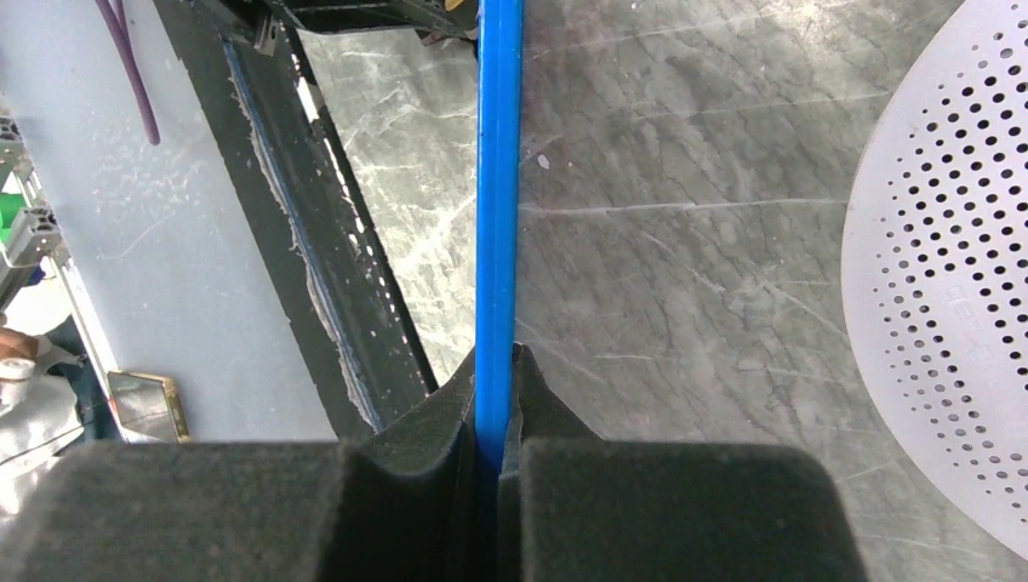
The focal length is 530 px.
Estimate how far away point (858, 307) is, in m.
0.15
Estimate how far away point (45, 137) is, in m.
0.60
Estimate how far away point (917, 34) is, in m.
0.18
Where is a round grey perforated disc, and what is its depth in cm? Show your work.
Position in the image: (936, 227)
Endpoints: (935, 38), (935, 484)
Apparent span = 484 - 38 = 446 px
Real span: about 12.5 cm
Depth = focal length * real span / apparent span = 530 * 12.5 / 446 = 14.9 cm
